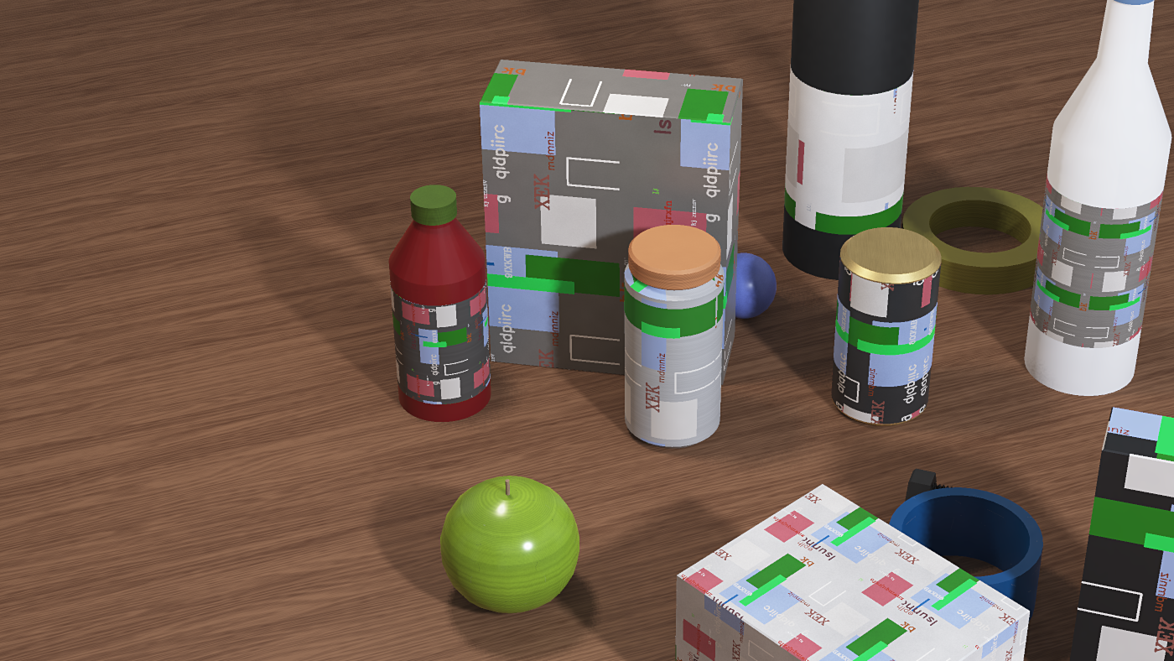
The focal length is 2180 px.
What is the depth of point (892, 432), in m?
1.467
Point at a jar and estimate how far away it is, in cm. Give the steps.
Position in the image: (673, 335)
Edge pixels: (674, 225), (674, 448)
Size in the image = 448 - 225 = 223 px
True size ≈ 15.0 cm
Depth = focal length * true size / size in the image = 2180 * 15.0 / 223 = 146.6 cm
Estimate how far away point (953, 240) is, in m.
1.668
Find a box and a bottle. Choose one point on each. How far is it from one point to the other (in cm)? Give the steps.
Box: at (594, 196), depth ≈ 144.8 cm
Bottle: at (439, 312), depth ≈ 143.2 cm
Difference across the image ≈ 12.8 cm
Depth difference = 144.8 - 143.2 = 1.6 cm
Total distance = sqrt(difference across the image^2 + depth difference^2) = sqrt(12.8^2 + 1.6^2) = 12.9 cm
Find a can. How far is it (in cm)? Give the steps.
Position in the image: (885, 325)
Edge pixels: (876, 425), (893, 227)
Size in the image = sqrt((893 - 876)^2 + (425 - 227)^2) = 199 px
True size ≈ 13.4 cm
Depth = focal length * true size / size in the image = 2180 * 13.4 / 199 = 146.8 cm
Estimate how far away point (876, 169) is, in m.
1.573
